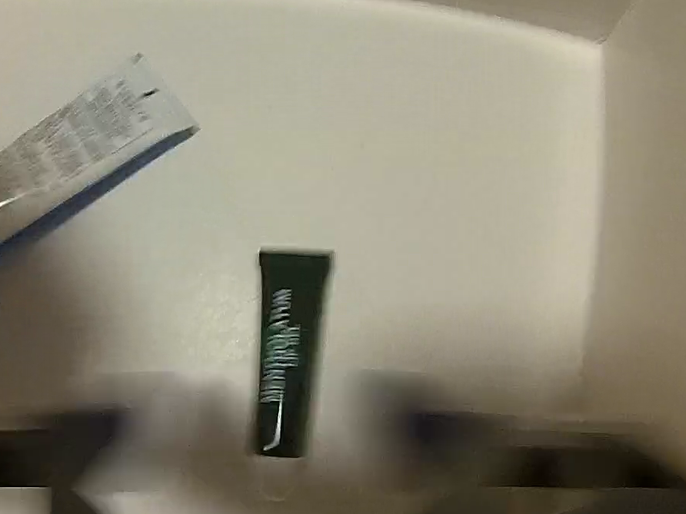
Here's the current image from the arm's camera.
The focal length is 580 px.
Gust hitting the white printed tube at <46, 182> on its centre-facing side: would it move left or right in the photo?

left

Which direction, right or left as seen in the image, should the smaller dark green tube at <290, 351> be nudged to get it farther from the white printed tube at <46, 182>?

right

